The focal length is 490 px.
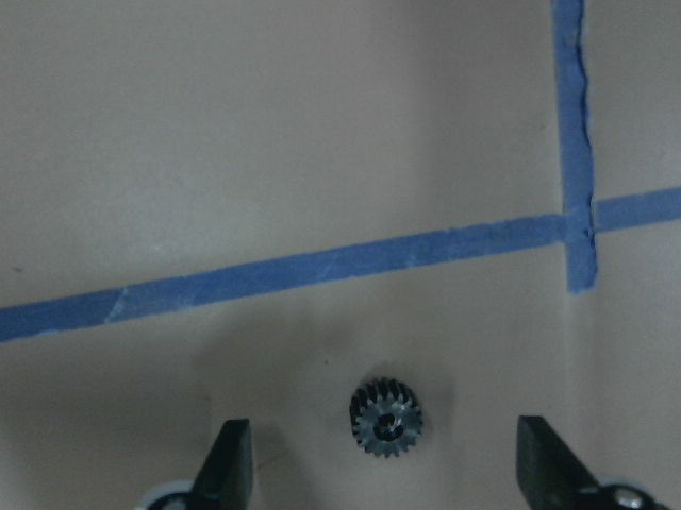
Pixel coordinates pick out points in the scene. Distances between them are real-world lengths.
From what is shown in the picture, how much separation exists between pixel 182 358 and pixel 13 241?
0.057 meters

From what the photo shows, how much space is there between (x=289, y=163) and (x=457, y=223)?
52mm

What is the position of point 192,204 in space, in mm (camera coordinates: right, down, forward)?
(-43, -15, 140)

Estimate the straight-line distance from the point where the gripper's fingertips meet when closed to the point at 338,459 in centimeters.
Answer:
1.6

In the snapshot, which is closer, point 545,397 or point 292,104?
point 292,104

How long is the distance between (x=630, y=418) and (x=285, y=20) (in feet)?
0.544

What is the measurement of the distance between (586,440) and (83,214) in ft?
0.570

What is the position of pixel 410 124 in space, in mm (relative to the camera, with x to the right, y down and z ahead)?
(19, -37, 139)

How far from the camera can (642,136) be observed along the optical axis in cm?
14.5

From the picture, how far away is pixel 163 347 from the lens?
0.148m

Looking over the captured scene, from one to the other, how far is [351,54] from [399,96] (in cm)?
1.7

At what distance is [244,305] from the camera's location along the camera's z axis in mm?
147

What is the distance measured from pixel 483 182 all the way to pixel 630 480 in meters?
0.115

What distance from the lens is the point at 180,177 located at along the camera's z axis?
138 mm

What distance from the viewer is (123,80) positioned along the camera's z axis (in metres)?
0.131

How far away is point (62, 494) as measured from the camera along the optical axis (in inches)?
6.14

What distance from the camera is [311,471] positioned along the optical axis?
0.527 ft

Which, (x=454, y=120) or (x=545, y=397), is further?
(x=545, y=397)

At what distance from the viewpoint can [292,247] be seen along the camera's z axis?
144mm

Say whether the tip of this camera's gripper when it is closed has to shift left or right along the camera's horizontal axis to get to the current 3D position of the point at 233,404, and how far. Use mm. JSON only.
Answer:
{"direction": "left", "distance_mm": 47}

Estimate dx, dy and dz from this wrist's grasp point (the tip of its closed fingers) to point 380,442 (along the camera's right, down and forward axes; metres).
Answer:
(-0.001, 0.000, -0.008)

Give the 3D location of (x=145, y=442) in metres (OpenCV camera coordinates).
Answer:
(-0.062, 0.058, 0.154)

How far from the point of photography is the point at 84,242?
0.458ft
